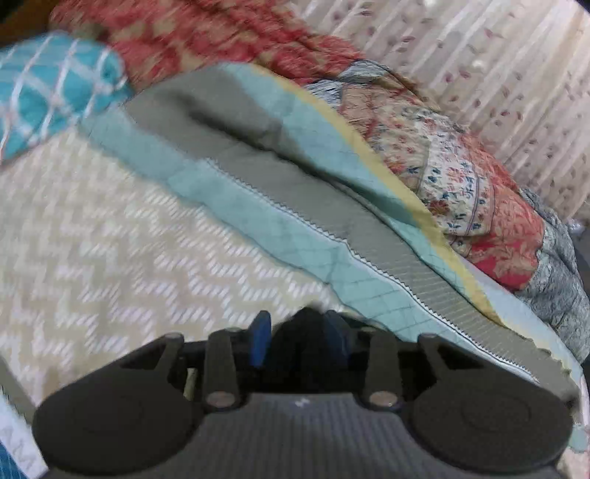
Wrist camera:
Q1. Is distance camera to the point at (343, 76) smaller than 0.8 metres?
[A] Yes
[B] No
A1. [A] Yes

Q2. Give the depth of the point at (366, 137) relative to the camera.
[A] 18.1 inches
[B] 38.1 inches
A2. [A] 18.1 inches

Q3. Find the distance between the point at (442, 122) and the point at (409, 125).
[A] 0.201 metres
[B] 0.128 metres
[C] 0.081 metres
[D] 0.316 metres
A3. [A] 0.201 metres

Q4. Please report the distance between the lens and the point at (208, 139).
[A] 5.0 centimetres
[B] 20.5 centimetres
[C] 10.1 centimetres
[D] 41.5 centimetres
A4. [D] 41.5 centimetres

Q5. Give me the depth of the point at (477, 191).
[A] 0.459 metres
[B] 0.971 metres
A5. [A] 0.459 metres

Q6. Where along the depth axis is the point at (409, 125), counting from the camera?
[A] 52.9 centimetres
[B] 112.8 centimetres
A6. [A] 52.9 centimetres

